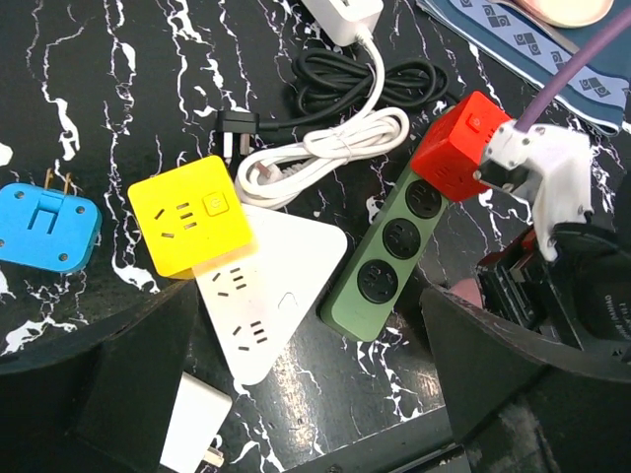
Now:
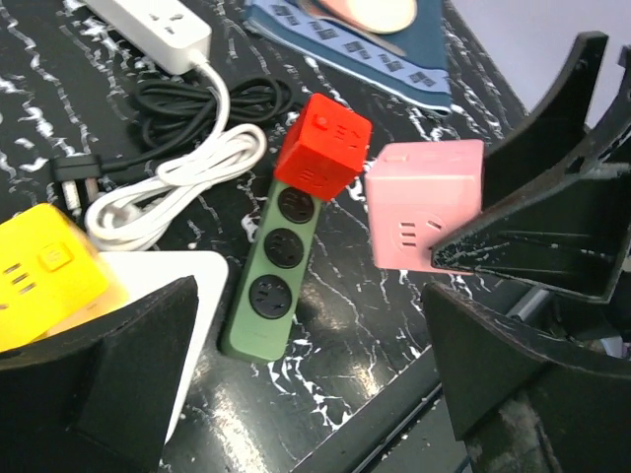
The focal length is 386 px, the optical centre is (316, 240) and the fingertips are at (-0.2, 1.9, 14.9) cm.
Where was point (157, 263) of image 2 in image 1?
[286, 225]
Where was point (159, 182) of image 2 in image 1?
[302, 150]
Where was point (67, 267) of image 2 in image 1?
[223, 215]
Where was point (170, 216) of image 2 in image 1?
[306, 184]
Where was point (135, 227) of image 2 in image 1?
[275, 187]
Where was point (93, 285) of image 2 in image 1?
[239, 236]
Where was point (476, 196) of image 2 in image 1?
out of view
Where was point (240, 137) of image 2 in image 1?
[385, 119]
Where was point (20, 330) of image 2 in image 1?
[175, 260]
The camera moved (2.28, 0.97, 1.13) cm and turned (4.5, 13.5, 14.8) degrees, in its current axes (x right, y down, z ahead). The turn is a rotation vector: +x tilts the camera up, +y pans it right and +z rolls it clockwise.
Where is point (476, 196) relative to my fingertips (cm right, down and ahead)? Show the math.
Match in image 1: out of view, so can't triangulate
Depth ≈ 19.0 cm
Right of the camera = (x - centre x) · depth / focal length = (476 - 316) · 19.0 / 386 = 7.9 cm
Down from the camera = (y - centre y) · depth / focal length = (196 - 240) · 19.0 / 386 = -2.2 cm
Offset = (right, down, depth) - fingertips = (7.9, -2.2, 19.0) - (-0.2, 1.9, 14.9) = (8.1, -4.1, 4.1) cm
Between the fingers? no
